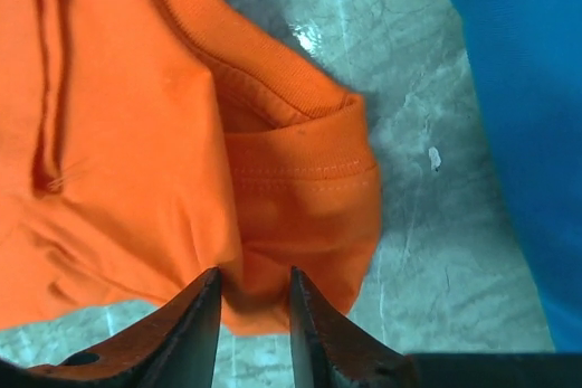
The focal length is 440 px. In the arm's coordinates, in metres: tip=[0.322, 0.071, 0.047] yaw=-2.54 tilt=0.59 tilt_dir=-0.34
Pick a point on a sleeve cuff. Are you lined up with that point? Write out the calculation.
Sleeve cuff: at (311, 167)
Going straight down, the gripper lands at: (270, 260)
Offset right in the picture ≈ 0.012 m
Offset up in the picture ≈ 0.035 m
Picture right, in the arm's axes = (cos(yaw), sin(yaw)) = (cos(-2.54), sin(-2.54)) = (-0.824, -0.566)
Picture up, in the arm's axes = (-sin(yaw), cos(yaw)) = (0.566, -0.824)
Move = offset right × picture right + offset up × picture up = 0.012 × (-0.824, -0.566) + 0.035 × (0.566, -0.824) = (0.010, -0.036) m
Goal = tip + move = (0.322, 0.071) + (0.010, -0.036) = (0.332, 0.035) m
Length of the move = √(0.010² + (-0.036)²) = 0.037 m
Lined up (within 0.02 m)? 0.037 ≥ 0.02, so no
